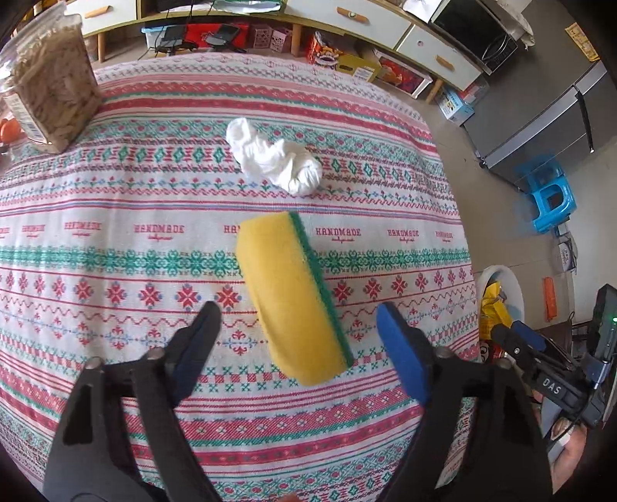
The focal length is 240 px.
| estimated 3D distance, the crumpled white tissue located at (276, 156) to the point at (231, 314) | 11.1 cm. |
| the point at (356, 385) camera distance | 15.3 cm. |
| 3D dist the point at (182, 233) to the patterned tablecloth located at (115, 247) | 5.4 cm. |
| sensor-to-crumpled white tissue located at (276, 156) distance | 15.6 cm. |
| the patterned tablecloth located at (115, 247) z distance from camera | 13.3 cm. |
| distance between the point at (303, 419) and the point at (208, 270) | 12.6 cm. |
